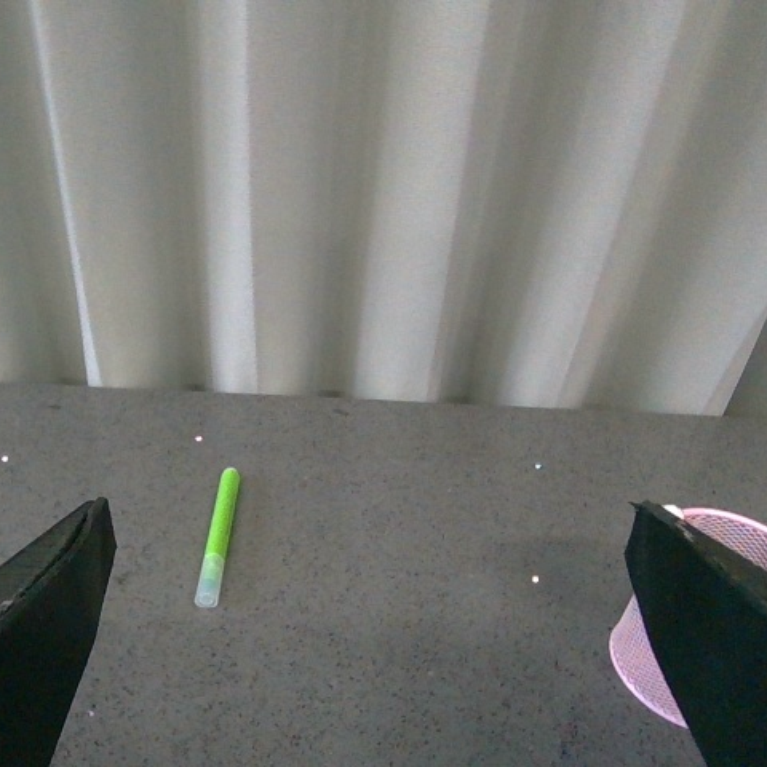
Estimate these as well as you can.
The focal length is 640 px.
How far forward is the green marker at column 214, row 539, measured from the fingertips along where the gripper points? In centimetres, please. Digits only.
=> 27.3
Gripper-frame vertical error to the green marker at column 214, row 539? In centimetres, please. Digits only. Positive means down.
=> 25.7
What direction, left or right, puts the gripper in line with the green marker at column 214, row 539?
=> left
